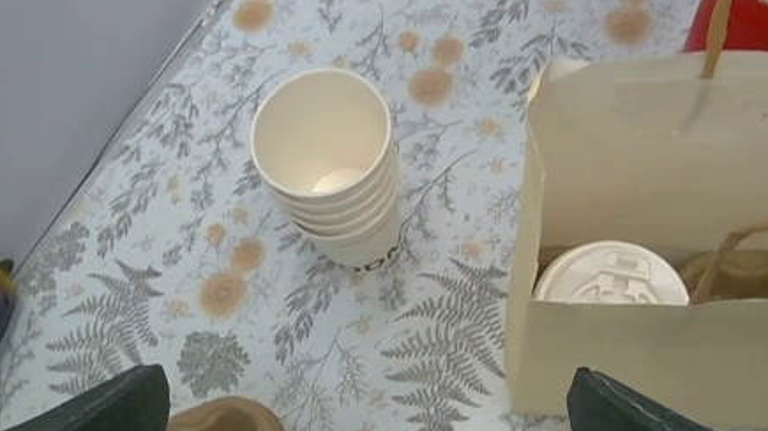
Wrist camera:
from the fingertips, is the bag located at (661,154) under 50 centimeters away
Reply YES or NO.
YES
